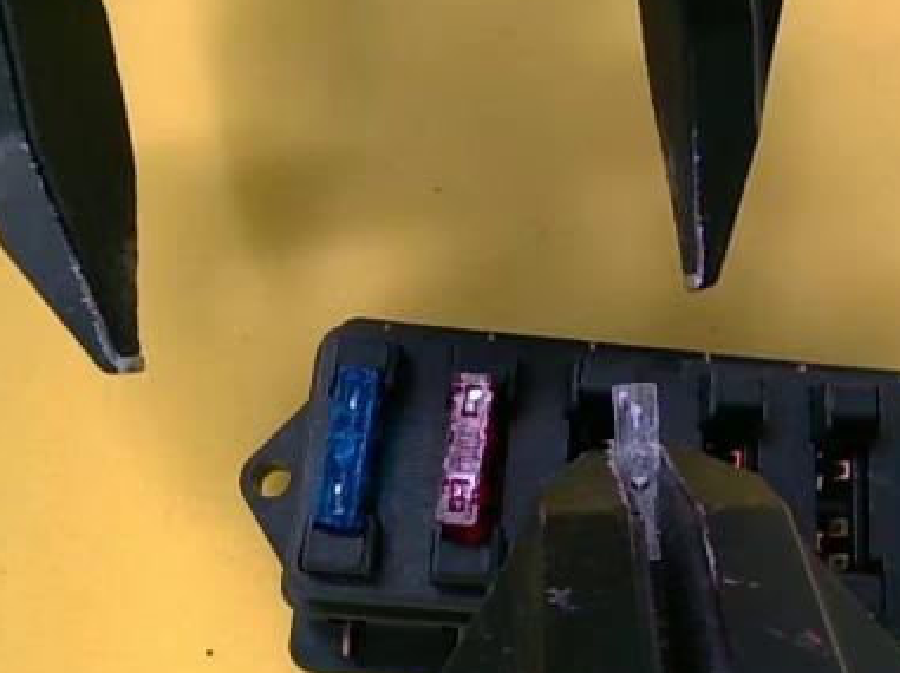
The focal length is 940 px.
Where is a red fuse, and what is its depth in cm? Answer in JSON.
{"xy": [468, 501], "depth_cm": 12.1}
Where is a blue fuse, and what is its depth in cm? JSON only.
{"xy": [348, 478], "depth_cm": 12.1}
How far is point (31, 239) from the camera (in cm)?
10.2
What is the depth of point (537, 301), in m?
0.155
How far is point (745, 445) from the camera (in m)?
0.132
